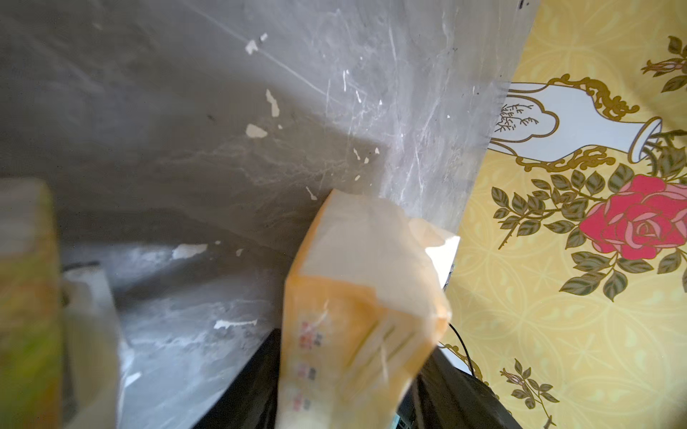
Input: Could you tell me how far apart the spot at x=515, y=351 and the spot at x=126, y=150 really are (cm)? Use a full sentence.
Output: distance from the spot at x=515, y=351 to the spot at x=126, y=150 is roughly 65.1 centimetres
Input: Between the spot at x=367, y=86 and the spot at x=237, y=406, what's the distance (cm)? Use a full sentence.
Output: Between the spot at x=367, y=86 and the spot at x=237, y=406, the distance is 15.2 centimetres.
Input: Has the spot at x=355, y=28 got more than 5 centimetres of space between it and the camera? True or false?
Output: true
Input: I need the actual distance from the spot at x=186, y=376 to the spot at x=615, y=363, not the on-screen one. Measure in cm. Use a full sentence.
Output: The actual distance between the spot at x=186, y=376 and the spot at x=615, y=363 is close to 62.1 centimetres.
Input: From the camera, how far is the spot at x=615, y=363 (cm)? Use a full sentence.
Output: The distance between the lens and the spot at x=615, y=363 is 39.9 centimetres.
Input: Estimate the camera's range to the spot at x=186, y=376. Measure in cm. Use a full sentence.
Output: The spot at x=186, y=376 appears at a camera distance of 11.8 centimetres.
